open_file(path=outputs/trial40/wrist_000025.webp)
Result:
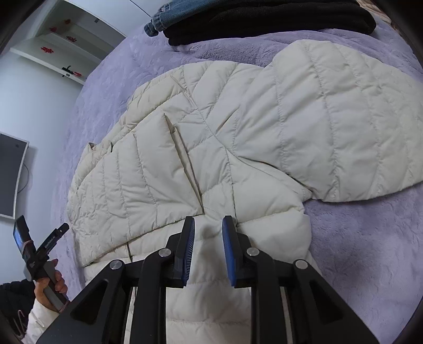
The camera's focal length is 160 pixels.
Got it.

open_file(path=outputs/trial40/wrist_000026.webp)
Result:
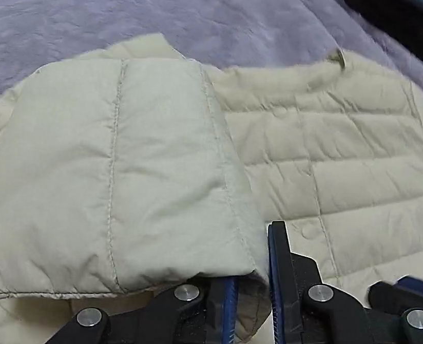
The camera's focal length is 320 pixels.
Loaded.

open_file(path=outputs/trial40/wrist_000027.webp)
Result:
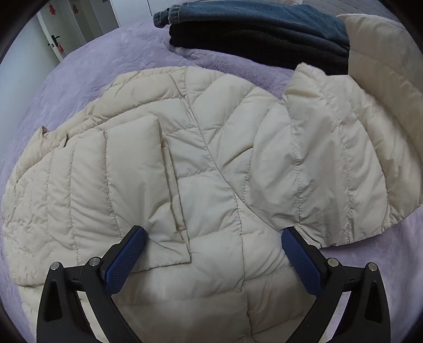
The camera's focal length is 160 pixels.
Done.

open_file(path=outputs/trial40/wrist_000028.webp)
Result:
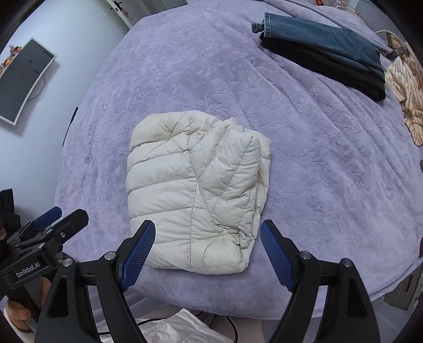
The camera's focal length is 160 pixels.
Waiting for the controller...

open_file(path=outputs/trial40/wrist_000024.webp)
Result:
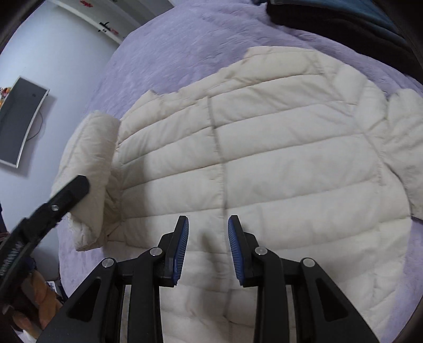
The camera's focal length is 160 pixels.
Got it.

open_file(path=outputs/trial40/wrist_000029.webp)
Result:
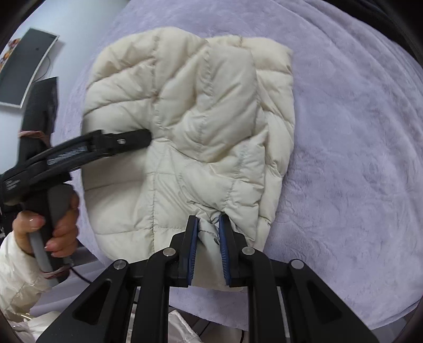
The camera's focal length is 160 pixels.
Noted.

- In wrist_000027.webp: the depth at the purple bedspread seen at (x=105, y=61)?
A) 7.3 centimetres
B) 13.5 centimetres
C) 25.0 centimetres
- C)
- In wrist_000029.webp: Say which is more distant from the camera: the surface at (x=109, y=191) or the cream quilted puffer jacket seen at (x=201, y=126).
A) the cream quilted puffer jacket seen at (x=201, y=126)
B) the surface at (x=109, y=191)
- B)
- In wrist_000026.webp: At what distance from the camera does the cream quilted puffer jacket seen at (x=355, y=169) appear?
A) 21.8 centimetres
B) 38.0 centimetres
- A)
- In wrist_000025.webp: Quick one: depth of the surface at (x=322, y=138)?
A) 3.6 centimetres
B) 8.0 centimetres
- B)
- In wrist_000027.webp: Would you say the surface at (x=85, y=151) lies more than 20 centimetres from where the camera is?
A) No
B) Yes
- A)
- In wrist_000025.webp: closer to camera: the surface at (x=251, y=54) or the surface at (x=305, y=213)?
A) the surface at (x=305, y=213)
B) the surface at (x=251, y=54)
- A)
